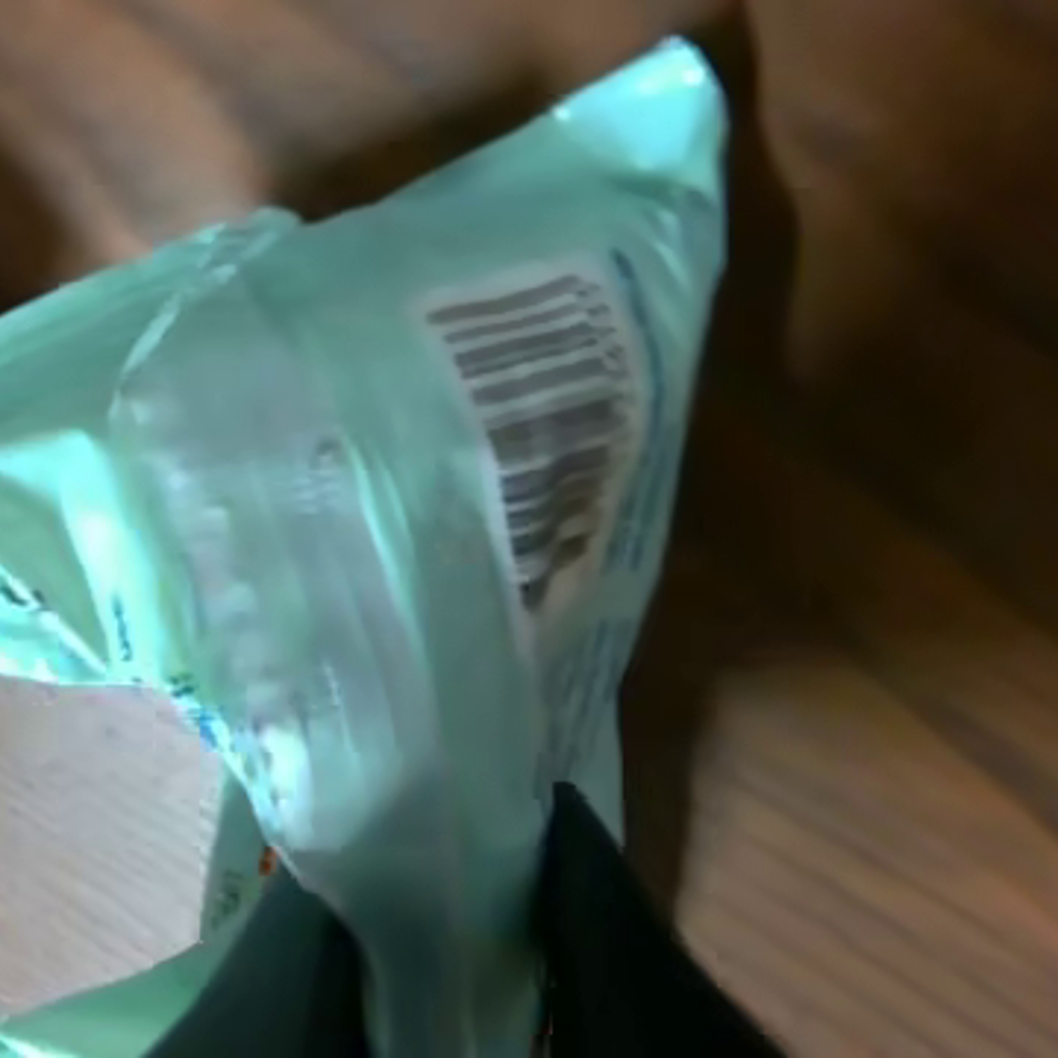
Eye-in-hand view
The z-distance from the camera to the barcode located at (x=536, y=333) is 7 centimetres.
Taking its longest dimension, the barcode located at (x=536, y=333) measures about 2 centimetres.
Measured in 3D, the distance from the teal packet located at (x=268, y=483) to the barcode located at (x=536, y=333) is 2 centimetres.
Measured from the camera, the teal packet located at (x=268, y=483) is 6 centimetres away.
